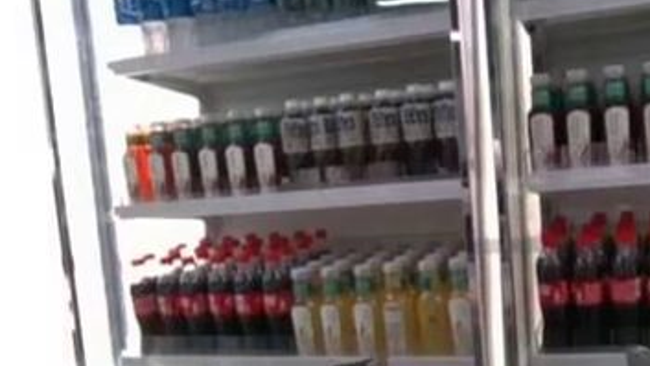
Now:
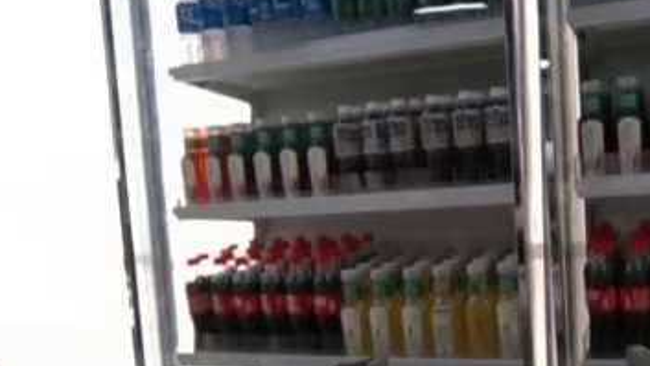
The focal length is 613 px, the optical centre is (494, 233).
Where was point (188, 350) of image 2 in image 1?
[135, 353]
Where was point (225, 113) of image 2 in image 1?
[173, 107]
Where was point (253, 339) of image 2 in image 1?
[201, 340]
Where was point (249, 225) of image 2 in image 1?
[199, 223]
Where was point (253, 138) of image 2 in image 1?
[197, 134]
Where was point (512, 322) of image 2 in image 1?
[465, 318]
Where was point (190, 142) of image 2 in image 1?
[132, 138]
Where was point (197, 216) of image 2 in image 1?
[141, 214]
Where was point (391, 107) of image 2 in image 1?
[339, 102]
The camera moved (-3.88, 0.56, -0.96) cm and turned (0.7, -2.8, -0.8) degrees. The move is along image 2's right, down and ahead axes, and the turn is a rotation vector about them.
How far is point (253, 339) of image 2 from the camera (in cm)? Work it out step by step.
In image 1: (201, 340)
Lens distortion: small
Corrected for the turn = (201, 340) rotated by (-0.7, 2.8, 0.8) degrees = (235, 341)
Parallax in x = 235 - 253 = -18 px
Pixels from centre = 235 - 494 = -259 px
Depth = (focal length * move right - pixels from centre * move ahead) / parallax = (613 * (-3.88) - (-259) * (-0.96)) / (-18) = (-2378.44 - 248.64) / (-18) = -2627.08 / (-18) = 145.9 cm
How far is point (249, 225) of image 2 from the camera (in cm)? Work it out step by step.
In image 1: (199, 223)
Lens distortion: small
Corrected for the turn = (199, 223) rotated by (-0.7, 2.8, 0.8) degrees = (235, 227)
Parallax in x = 235 - 249 = -14 px
Pixels from centre = 235 - 494 = -259 px
Depth = (focal length * move right - pixels from centre * move ahead) / parallax = (613 * (-3.88) - (-259) * (-0.96)) / (-14) = (-2378.44 - 248.64) / (-14) = -2627.08 / (-14) = 187.6 cm
